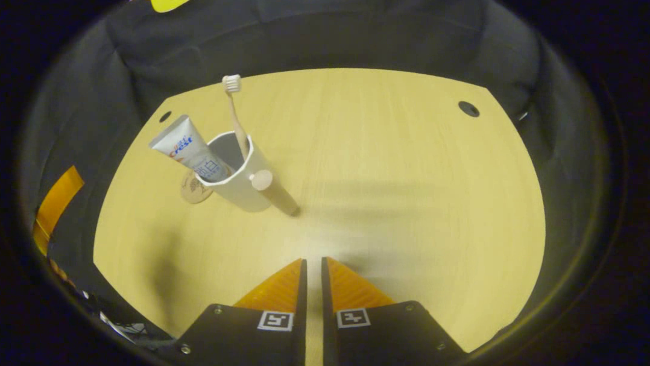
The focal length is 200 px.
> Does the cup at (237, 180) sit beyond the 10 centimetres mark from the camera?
yes
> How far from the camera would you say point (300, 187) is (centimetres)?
Approximately 27.7 centimetres.
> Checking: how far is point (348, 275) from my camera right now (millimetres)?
114 millimetres, roughly.
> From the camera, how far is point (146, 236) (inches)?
Somewhere near 10.0 inches.
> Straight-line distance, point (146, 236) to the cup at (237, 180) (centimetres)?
I get 29.4 centimetres.
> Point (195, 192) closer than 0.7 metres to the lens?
yes
